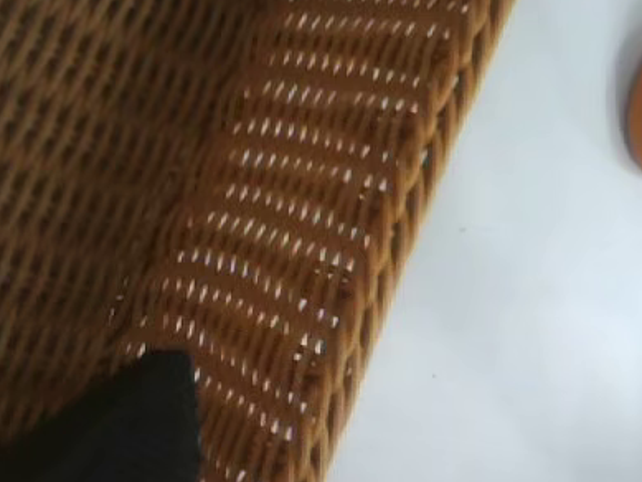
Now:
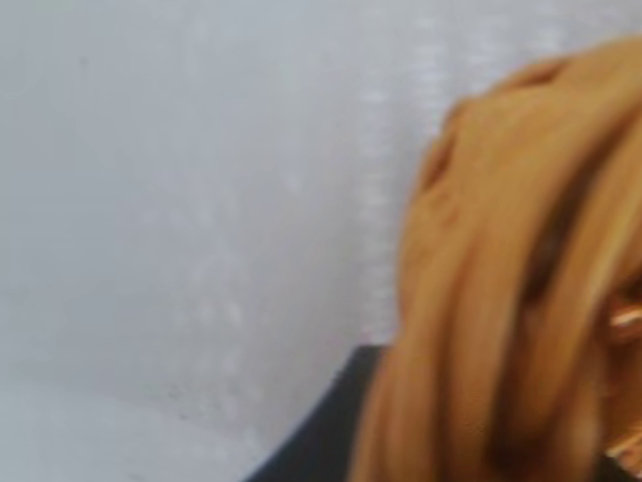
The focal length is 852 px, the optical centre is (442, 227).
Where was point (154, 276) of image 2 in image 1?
out of view
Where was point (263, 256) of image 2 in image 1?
out of view
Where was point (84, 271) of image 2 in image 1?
out of view
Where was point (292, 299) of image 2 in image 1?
out of view
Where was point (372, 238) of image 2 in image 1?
out of view
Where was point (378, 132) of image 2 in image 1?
out of view
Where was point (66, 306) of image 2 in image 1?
out of view
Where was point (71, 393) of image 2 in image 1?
out of view
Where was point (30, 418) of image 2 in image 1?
out of view
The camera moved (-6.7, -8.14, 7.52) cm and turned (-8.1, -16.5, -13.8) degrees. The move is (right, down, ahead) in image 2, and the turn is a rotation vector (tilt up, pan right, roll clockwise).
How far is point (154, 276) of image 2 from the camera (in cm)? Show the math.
Same point in image 1: out of view, so can't triangulate
Depth ≈ 16.7 cm
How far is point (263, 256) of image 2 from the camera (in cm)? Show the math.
Same point in image 1: out of view, so can't triangulate
Depth ≈ 17.2 cm
